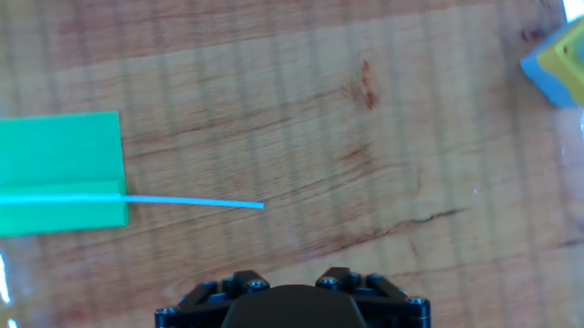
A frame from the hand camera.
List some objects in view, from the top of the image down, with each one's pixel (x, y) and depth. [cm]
- blue and yellow block: [556, 66]; 38.3 cm
- green sticky note: [79, 152]; 44.4 cm
- thin blue stick: [76, 198]; 44.2 cm

